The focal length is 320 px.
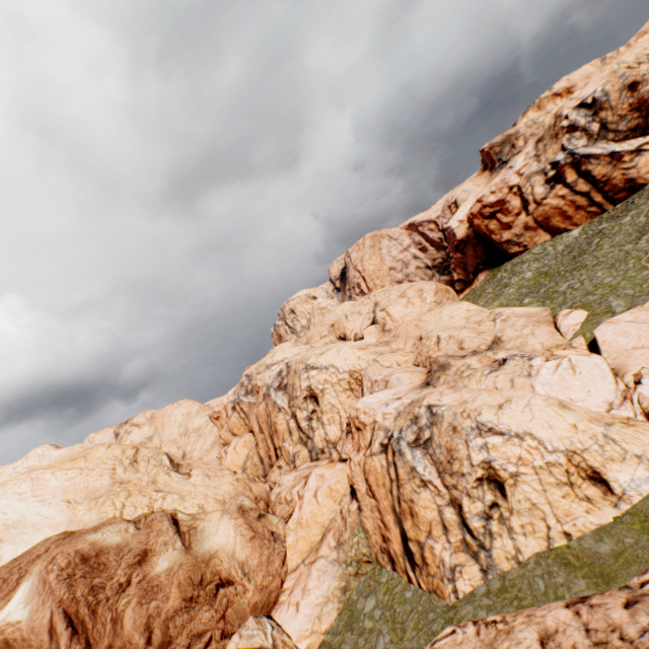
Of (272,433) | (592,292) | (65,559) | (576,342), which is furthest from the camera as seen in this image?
(272,433)

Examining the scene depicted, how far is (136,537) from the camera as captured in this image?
1939cm

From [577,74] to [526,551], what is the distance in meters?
74.8

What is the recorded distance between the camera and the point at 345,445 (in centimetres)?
2892

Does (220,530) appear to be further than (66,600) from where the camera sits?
Yes

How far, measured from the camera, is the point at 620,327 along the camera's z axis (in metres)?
22.2

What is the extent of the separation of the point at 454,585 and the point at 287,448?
26.9 m

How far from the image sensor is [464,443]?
57.7 feet

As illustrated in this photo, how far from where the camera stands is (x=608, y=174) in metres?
38.8

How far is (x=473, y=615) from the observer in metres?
14.8

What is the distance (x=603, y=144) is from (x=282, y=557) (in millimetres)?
56566

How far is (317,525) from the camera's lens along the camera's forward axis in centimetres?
2567

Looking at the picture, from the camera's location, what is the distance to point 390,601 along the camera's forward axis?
1856 cm

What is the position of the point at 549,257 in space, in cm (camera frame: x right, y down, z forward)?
(2968, -891, 4288)

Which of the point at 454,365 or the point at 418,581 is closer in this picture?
the point at 418,581

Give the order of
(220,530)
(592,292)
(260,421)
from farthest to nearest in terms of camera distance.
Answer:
(260,421) → (592,292) → (220,530)

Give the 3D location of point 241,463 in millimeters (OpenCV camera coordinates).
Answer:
(-13483, 22747, 52938)

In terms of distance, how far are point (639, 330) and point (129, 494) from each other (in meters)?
39.1

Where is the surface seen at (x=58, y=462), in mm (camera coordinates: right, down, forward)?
(-23123, 12024, 28188)

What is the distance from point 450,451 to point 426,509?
344 centimetres

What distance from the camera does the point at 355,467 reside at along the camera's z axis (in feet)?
78.3

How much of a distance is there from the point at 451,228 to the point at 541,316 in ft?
122
